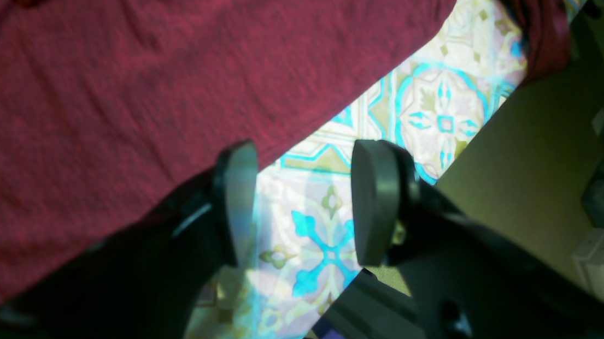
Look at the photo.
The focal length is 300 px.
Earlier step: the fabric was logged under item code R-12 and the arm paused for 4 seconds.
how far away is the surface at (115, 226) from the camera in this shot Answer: 14.0 centimeters
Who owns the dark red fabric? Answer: Can't tell from the photo
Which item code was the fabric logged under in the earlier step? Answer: The fabric was logged under item code R-12.
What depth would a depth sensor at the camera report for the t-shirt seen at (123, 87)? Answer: 14.0 centimeters
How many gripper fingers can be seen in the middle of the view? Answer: There are two gripper fingers.
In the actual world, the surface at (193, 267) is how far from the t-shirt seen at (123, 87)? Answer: 10.2 centimeters
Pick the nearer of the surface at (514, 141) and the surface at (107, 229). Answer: the surface at (107, 229)
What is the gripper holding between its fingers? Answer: Nothing, it's open
